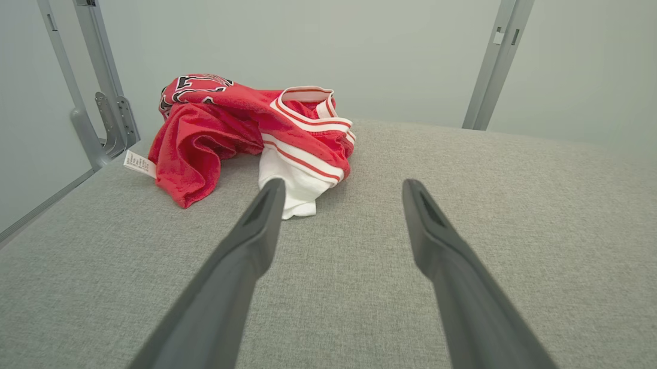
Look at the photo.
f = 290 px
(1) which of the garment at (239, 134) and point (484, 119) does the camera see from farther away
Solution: point (484, 119)
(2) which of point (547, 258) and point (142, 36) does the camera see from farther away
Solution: point (142, 36)
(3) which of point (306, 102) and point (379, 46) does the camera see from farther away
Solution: point (379, 46)
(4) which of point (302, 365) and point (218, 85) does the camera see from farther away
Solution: point (218, 85)
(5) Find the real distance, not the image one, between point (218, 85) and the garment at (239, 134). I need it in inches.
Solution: 2.3in
